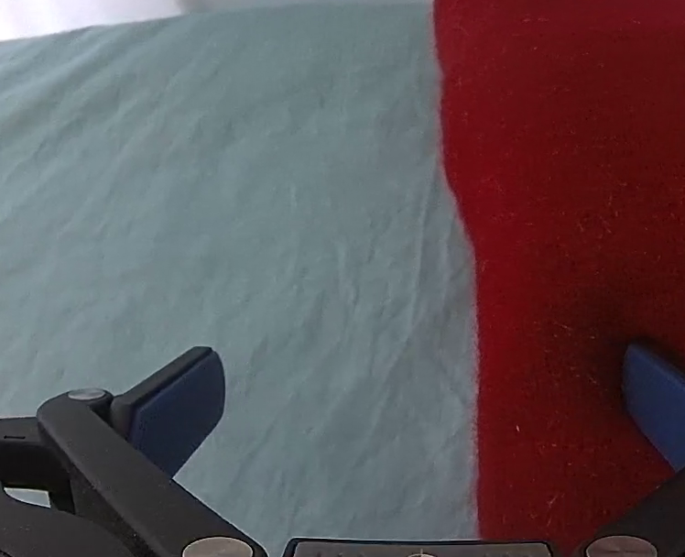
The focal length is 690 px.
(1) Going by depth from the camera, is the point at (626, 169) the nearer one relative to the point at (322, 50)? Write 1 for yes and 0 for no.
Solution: 1
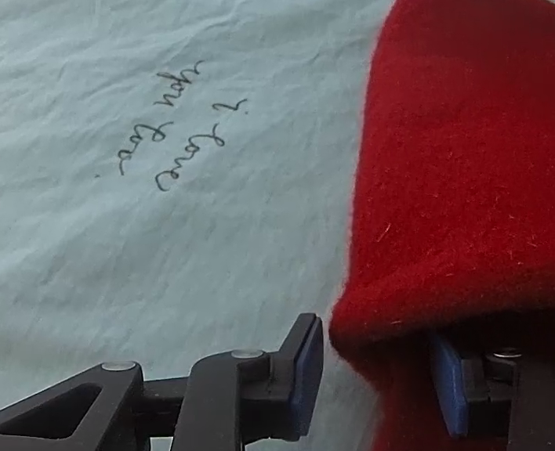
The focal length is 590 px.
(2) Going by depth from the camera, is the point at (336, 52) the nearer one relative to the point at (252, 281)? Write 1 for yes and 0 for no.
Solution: 0
